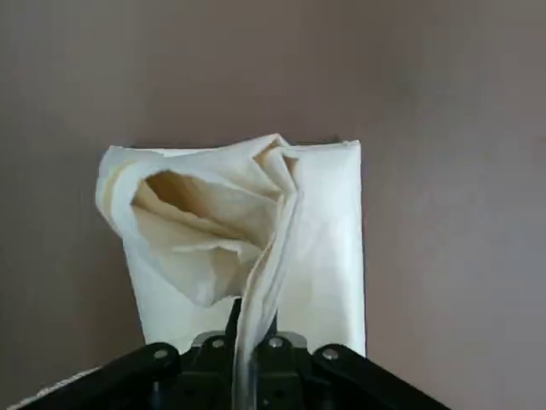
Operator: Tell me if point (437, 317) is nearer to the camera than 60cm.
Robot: yes
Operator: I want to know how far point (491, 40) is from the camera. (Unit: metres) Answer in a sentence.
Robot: Point (491, 40) sits 0.294m from the camera.
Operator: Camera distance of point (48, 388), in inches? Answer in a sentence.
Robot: In this image, the depth of point (48, 388) is roughly 9.6in.
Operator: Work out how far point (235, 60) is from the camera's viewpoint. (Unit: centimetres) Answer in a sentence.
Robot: Relative to the camera, point (235, 60) sits at a depth of 25.1cm.
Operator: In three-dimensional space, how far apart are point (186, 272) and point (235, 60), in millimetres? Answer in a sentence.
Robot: Taking depth into account, point (186, 272) and point (235, 60) are 179mm apart.
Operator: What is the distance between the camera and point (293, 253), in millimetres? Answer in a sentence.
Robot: Seen from the camera, point (293, 253) lies at a depth of 229mm.
